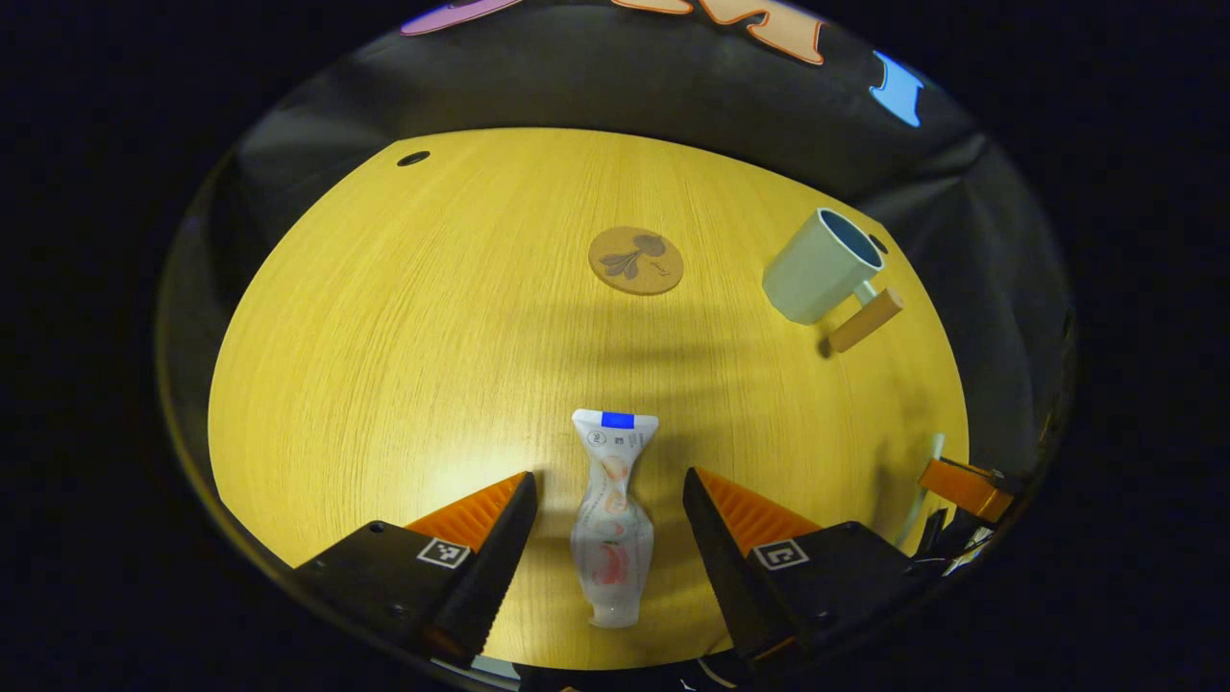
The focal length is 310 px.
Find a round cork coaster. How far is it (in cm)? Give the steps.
Pixel: (634, 256)
Edge pixels: (590, 247), (682, 274)
Size in pixels = √((682 - 590)² + (274 - 247)²) = 96 px
True size ≈ 8.7 cm
Distance from the camera = focal length · true size / size in pixels = 310 · 8.7 / 96 = 28.1 cm
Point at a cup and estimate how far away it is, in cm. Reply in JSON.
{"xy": [826, 265], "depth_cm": 19.5}
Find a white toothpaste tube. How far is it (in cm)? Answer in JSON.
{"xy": [612, 530], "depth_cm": 14.2}
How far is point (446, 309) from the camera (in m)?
0.212
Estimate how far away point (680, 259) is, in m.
0.279
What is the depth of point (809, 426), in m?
0.223
